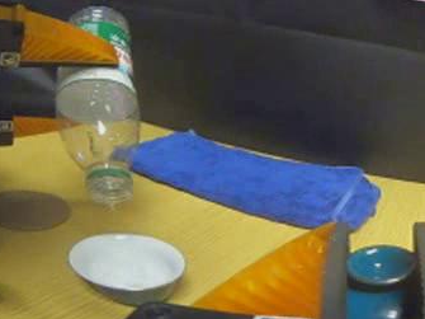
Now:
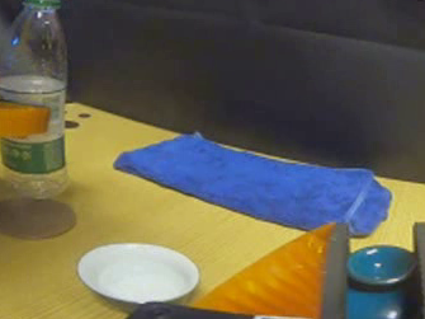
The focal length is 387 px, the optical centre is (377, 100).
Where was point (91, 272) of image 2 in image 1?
[82, 263]
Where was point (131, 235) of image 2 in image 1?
[122, 227]
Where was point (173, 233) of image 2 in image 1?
[164, 226]
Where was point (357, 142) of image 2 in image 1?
[347, 141]
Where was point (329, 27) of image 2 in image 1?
[320, 26]
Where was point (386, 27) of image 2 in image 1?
[376, 27]
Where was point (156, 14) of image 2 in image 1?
[152, 13]
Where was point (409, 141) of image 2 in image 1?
[398, 140]
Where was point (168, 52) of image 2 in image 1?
[163, 51]
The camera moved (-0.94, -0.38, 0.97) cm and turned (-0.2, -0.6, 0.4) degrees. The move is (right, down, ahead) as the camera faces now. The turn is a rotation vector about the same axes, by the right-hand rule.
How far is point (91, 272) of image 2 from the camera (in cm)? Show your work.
Same point in image 1: (82, 263)
Lens distortion: too large to triangulate
Depth by eye ≈ 17.7 cm
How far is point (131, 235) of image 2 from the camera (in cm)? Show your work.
Same point in image 1: (122, 227)
Lens distortion: too large to triangulate
Depth by eye ≈ 27.4 cm
